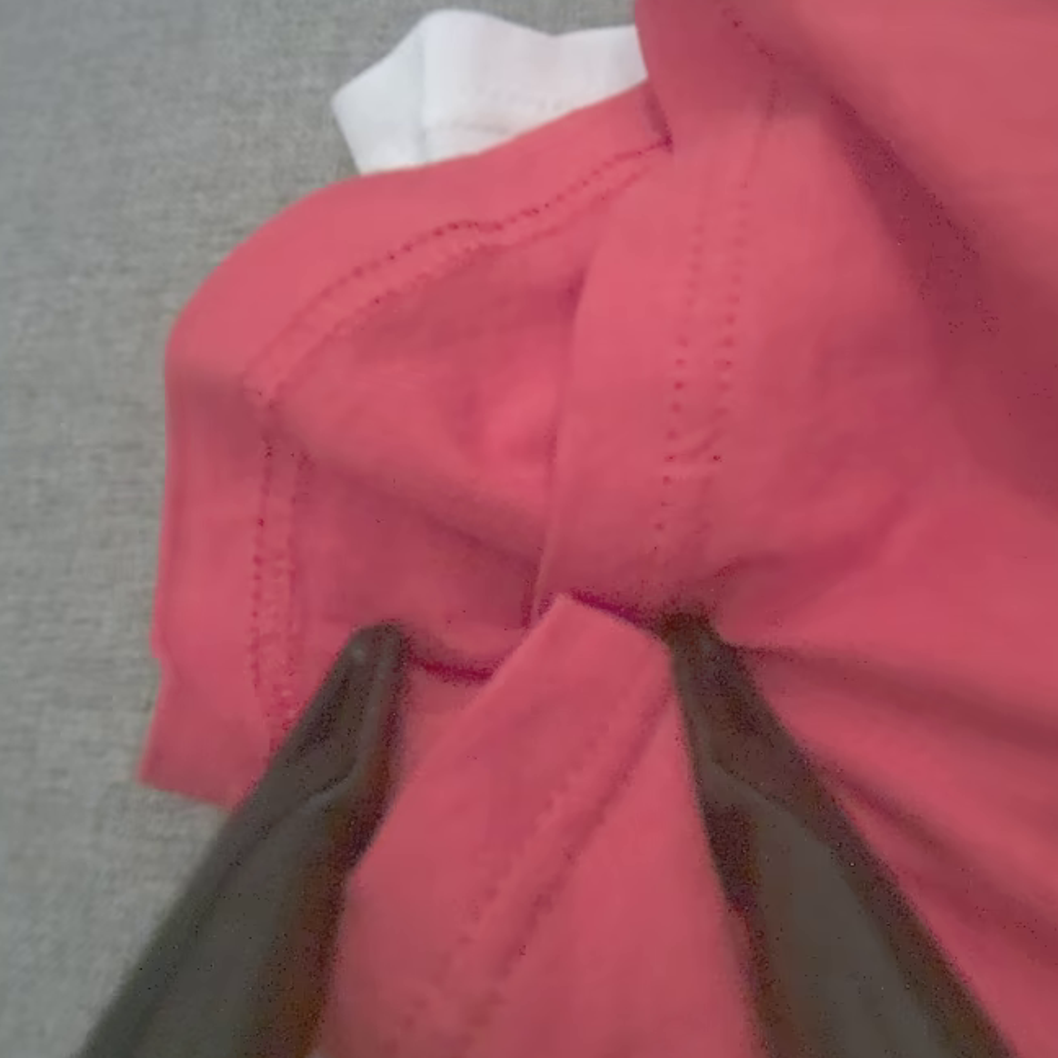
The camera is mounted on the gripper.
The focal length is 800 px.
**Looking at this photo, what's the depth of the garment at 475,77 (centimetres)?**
10.7 centimetres.

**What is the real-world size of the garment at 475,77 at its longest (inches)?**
1.4 inches.

